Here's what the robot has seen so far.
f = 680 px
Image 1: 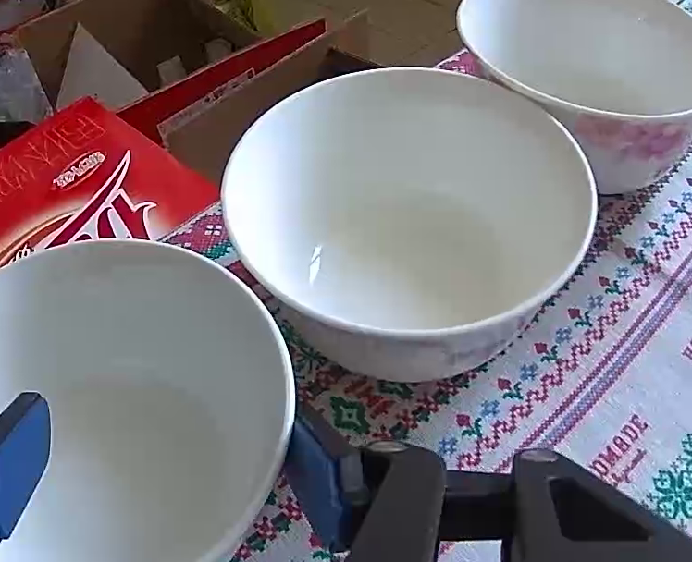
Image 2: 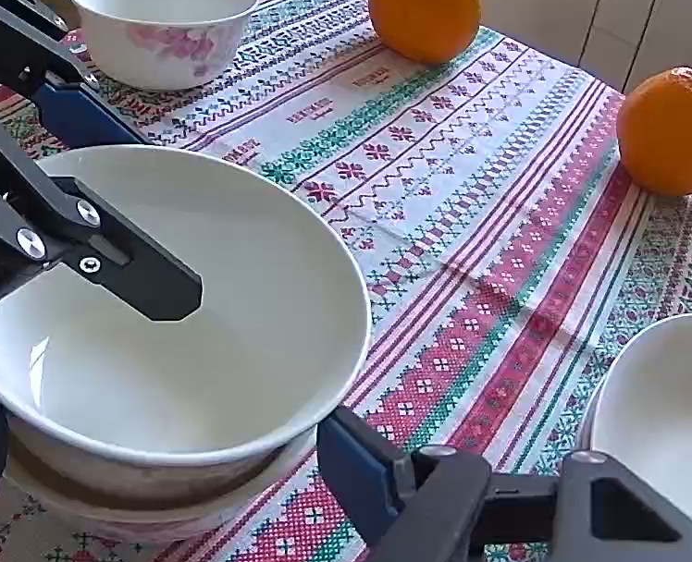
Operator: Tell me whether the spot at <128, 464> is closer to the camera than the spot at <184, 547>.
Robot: Yes.
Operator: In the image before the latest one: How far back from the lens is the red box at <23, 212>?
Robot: ~49.0 centimeters.
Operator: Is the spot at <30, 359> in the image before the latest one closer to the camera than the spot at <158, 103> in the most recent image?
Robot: Yes.
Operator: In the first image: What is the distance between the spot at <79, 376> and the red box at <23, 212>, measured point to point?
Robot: ~37.3 centimeters.
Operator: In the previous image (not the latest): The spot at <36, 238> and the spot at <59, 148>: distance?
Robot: ~10.7 centimeters.
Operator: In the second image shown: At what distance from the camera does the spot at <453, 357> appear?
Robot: ~28.2 centimeters.
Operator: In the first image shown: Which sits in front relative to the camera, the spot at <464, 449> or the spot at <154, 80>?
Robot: The spot at <464, 449>.
